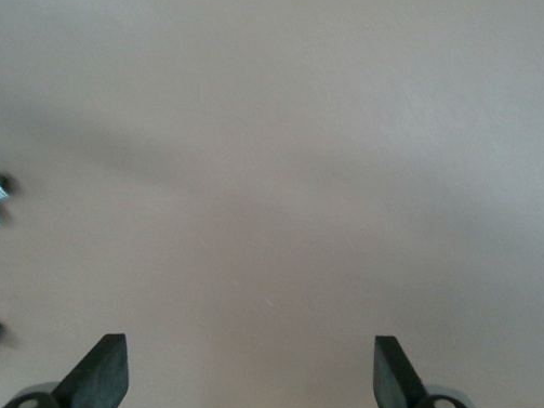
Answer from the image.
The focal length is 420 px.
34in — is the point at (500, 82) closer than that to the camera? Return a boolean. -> true
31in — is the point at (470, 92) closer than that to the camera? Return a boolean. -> true
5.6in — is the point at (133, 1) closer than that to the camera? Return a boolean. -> false
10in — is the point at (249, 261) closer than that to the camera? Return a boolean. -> false
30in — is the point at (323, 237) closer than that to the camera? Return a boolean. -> true
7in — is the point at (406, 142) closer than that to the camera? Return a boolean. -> false
